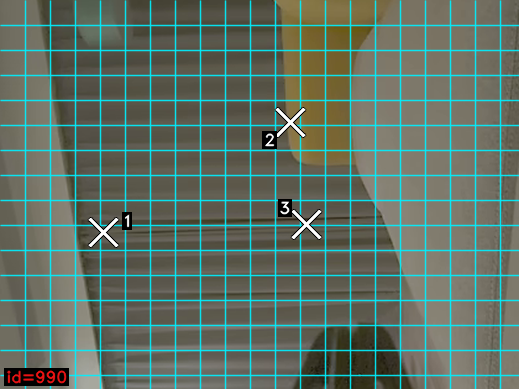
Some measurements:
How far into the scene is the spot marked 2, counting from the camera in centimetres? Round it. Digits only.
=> 302
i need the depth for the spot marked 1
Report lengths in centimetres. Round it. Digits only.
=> 404
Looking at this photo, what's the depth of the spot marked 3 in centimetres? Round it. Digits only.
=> 387
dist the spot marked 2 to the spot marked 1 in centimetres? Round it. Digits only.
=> 164
